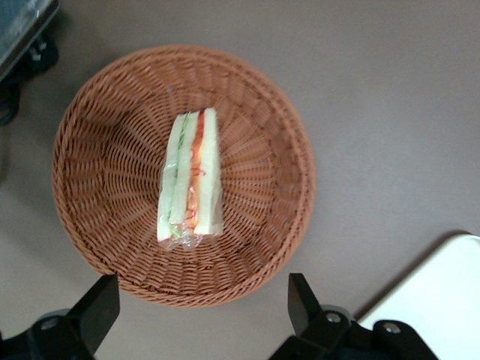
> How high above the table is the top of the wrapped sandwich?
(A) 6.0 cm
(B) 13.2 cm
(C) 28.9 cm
(B)
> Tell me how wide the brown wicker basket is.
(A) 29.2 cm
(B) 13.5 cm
(A)
